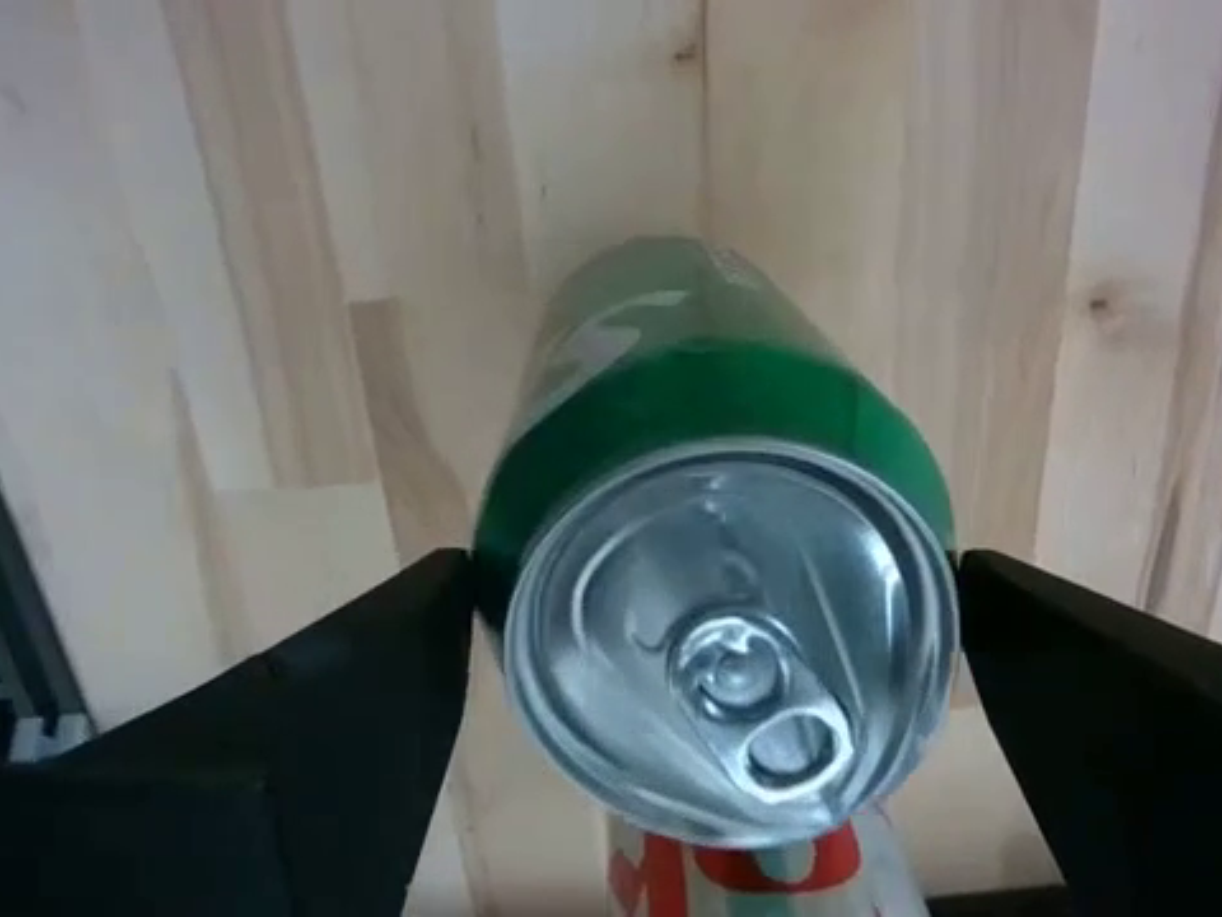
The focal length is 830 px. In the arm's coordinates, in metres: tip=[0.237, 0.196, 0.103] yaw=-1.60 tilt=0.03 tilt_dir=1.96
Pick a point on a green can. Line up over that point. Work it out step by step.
Green can: pixel (726, 612)
Going straight down, the gripper lands at: (739, 590)
Error right in the picture ≈ -0.002 m
Error up in the picture ≈ 0.008 m, after correcting for the viewing angle (in raw pixels, the point is below the landing spot)
Picture right, in the arm's axes = (cos(yaw), sin(yaw)) = (cos(-1.60), sin(-1.60)) = (-0.029, -1.000)
Picture up, in the arm's axes = (-sin(yaw), cos(yaw)) = (1.000, -0.029)
Move = error right * picture right + error up * picture up = -0.002 * (-0.029, -1.000) + 0.008 * (1.000, -0.029) = (0.008, 0.002) m
Target = tip + move = (0.237, 0.196) + (0.008, 0.002) = (0.245, 0.198) m
Length of the move = sqrt(0.008^2 + 0.002^2) = 0.008 m
Lined up to begin with (within 0.02 m)? 0.008 < 0.02, so yes
